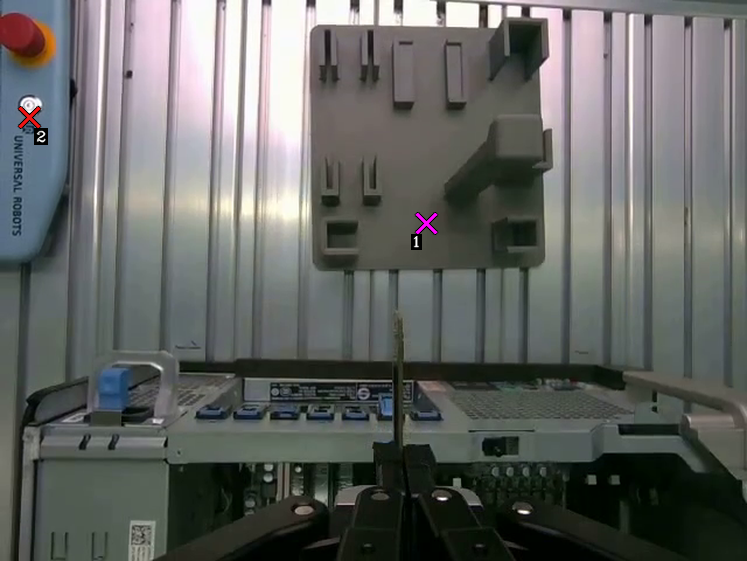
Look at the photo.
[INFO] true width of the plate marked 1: 201 millimeters
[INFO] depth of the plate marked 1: 409 millimeters
